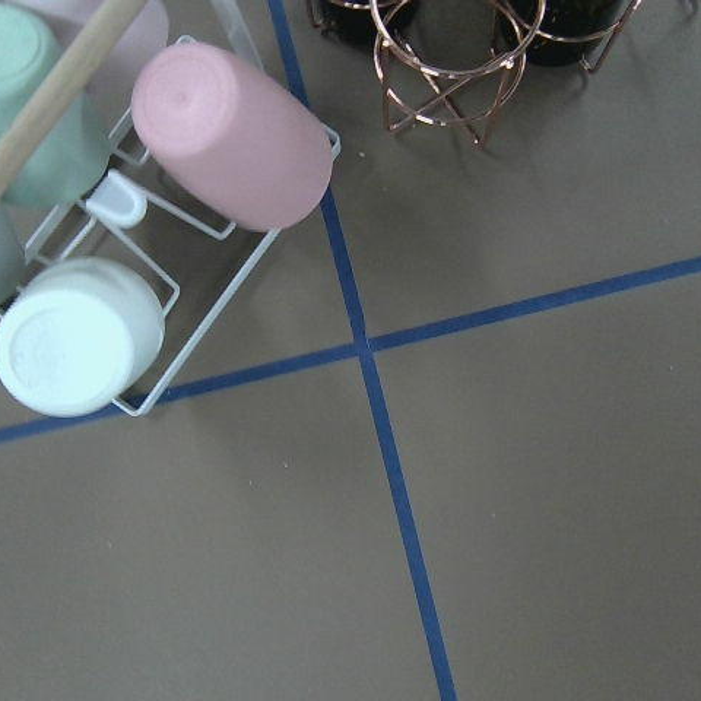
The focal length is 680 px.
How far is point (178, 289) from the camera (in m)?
0.44
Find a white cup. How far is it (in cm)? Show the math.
Location: (78, 336)
Opposite edges: (28, 287), (127, 386)
Size in the image = √((127 − 28)² + (386 − 287)²) = 140 px
Physical size ≈ 5.8 cm
Distance from the camera = focal length × physical size ÷ size in the image = 680 × 5.8 ÷ 140 = 28.2 cm
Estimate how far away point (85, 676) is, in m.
0.44
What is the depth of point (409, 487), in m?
0.43
